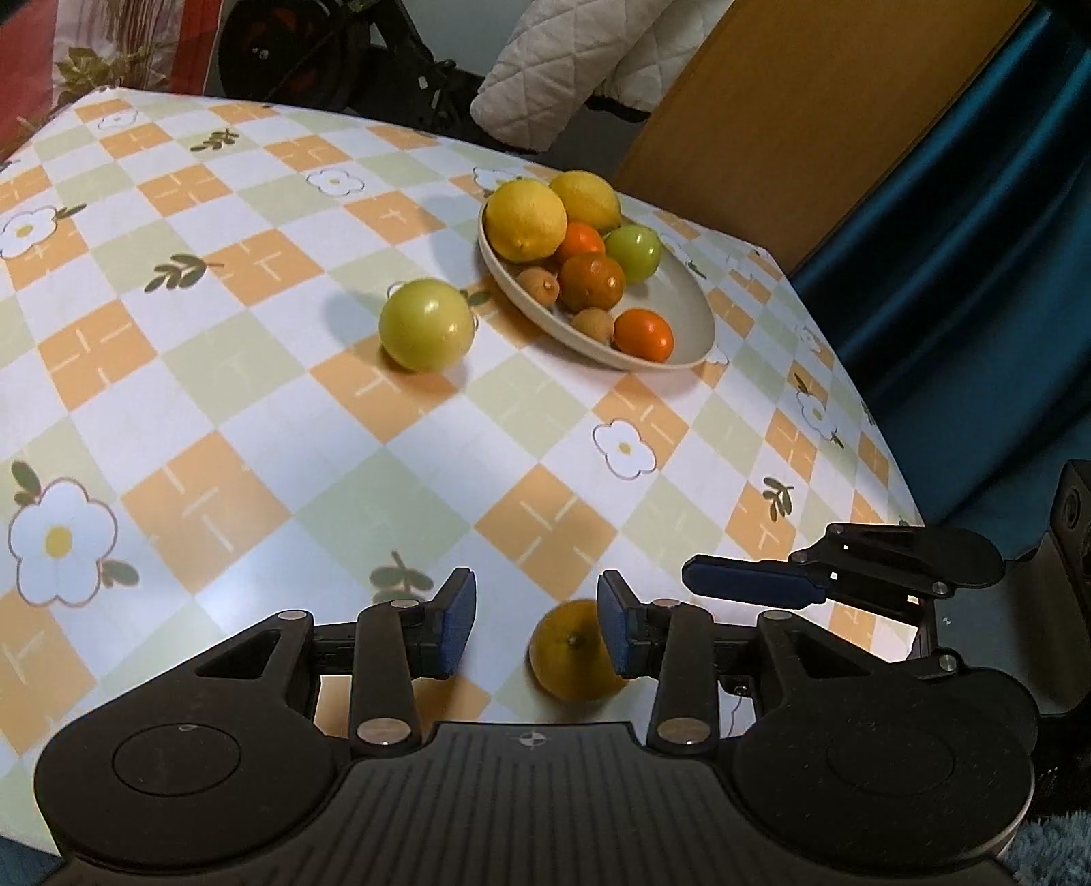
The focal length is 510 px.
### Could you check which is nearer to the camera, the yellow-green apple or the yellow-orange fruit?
The yellow-orange fruit

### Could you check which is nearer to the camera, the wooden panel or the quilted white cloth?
The wooden panel

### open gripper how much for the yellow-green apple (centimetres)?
Approx. 4.7 cm

